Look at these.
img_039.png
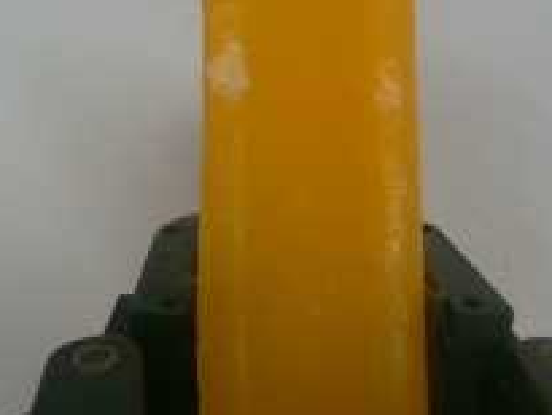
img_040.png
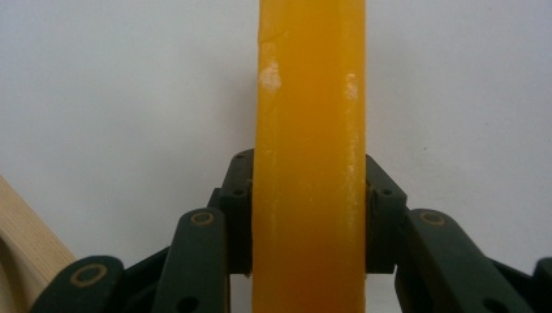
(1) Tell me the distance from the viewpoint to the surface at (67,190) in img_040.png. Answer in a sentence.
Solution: The distance between the camera and the surface at (67,190) in img_040.png comes out to 13.8 cm.
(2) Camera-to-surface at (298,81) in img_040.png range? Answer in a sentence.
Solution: In camera coordinates, the surface at (298,81) in img_040.png has a depth of 7.2 cm.
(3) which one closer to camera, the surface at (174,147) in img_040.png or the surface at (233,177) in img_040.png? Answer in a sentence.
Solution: Comparing the surface at (174,147) in img_040.png with the surface at (233,177) in img_040.png, the nearer to the camera is the surface at (233,177) in img_040.png.
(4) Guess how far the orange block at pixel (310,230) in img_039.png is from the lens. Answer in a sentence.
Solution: The camera sees the orange block at pixel (310,230) in img_039.png at a depth of 7.6 cm.
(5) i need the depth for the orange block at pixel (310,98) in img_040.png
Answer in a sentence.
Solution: Judging by eye, the orange block at pixel (310,98) in img_040.png is 7.2 cm from the camera.
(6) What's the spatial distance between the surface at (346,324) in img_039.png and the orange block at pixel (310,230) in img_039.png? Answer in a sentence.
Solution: The direct distance between the surface at (346,324) in img_039.png and the orange block at pixel (310,230) in img_039.png works out to 1.3 cm.
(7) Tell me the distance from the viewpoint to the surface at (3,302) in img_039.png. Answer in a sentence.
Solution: Relative to the camera, the surface at (3,302) in img_039.png sits at a depth of 15.8 cm.
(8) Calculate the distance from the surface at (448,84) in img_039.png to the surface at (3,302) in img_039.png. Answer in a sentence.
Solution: A string stretched from the surface at (448,84) in img_039.png to the surface at (3,302) in img_039.png would measure 14.2 cm.
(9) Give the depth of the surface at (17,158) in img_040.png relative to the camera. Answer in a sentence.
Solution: Relative to the camera, the surface at (17,158) in img_040.png sits at a depth of 13.9 cm.
